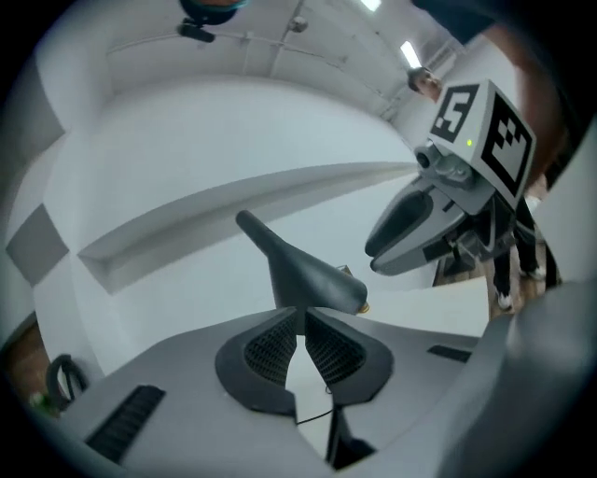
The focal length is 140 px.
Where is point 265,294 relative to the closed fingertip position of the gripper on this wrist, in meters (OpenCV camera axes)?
(-0.148, 0.180, 0.449)

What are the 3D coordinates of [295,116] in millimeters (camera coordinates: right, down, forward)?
(-28, -943, 879)

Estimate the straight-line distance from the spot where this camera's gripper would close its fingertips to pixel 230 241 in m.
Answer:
0.57

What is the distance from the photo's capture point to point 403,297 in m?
0.47

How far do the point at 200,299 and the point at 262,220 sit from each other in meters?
0.44

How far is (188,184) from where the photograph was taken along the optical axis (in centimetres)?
42.3

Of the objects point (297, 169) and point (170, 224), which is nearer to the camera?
point (170, 224)

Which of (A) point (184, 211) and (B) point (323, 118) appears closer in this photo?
(A) point (184, 211)

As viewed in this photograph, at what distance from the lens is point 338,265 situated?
0.75 m

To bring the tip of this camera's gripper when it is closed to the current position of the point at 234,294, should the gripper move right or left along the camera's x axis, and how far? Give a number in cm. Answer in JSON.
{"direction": "left", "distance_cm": 26.5}

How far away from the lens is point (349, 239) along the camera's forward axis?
851 millimetres

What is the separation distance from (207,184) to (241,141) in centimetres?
31.3

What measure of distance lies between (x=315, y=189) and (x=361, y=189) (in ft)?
1.63

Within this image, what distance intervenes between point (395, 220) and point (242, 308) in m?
0.58

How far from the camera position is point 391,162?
1375 millimetres

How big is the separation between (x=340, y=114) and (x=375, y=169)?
2.615 feet

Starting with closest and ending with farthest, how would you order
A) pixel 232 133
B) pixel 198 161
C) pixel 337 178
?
pixel 198 161 < pixel 232 133 < pixel 337 178

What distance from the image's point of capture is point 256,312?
51.8 centimetres

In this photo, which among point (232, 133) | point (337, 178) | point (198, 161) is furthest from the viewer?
point (337, 178)

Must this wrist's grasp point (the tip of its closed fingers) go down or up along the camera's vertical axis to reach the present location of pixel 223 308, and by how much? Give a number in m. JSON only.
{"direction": "down", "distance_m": 0.217}

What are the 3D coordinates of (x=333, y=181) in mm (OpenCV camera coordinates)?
(263, -437, 1009)

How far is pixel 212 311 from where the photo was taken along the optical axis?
0.46 meters

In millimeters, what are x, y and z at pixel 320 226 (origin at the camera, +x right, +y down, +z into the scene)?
(124, -73, 800)

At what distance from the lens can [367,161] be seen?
103.0 centimetres

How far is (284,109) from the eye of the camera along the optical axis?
34.24 inches

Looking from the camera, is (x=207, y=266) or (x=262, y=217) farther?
(x=262, y=217)

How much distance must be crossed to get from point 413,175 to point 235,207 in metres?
3.20
